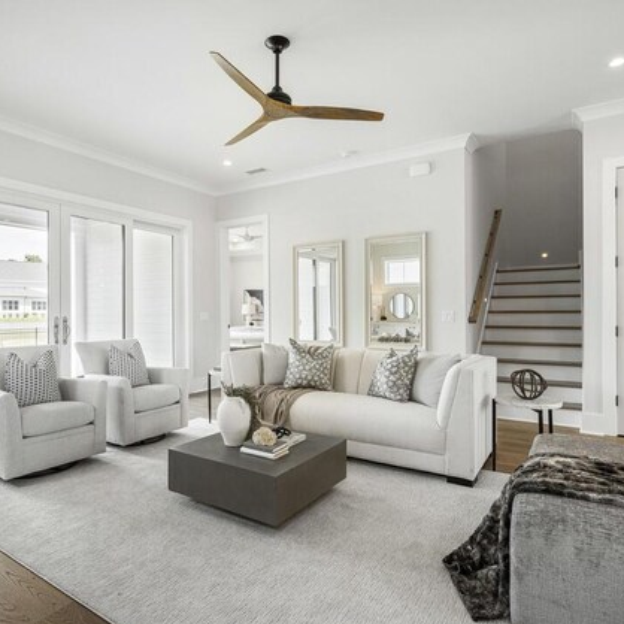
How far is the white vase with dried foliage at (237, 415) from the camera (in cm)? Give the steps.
Edges: (231, 384), (236, 447)
Actual size: about 38.0 cm
Size in the image = sqrt((236 - 231)^2 + (447 - 384)^2) = 63 px
Focal length: about 460 px
Depth = focal length * actual size / size in the image = 460 * 38.0 / 63 = 277.5 cm
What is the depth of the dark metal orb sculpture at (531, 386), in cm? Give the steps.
Edges: (510, 383), (548, 384)
Actual size: about 26.7 cm
Size in the image = sqrt((548 - 510)^2 + (384 - 383)^2) = 38 px
Depth = focal length * actual size / size in the image = 460 * 26.7 / 38 = 323.2 cm
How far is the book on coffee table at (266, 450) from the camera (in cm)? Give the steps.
Edges: (239, 449), (289, 451)
Actual size: about 28.7 cm
Size in the image = sqrt((289 - 239)^2 + (451 - 449)^2) = 50 px
Depth = focal length * actual size / size in the image = 460 * 28.7 / 50 = 264.0 cm
